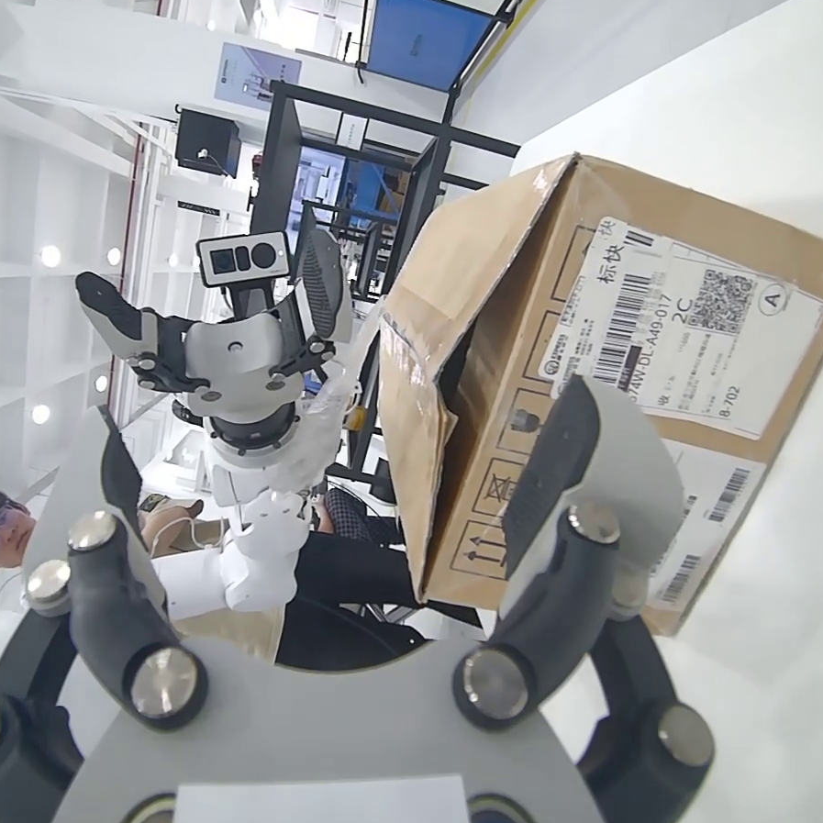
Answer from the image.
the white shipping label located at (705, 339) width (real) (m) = 0.079
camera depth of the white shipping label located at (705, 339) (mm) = 206
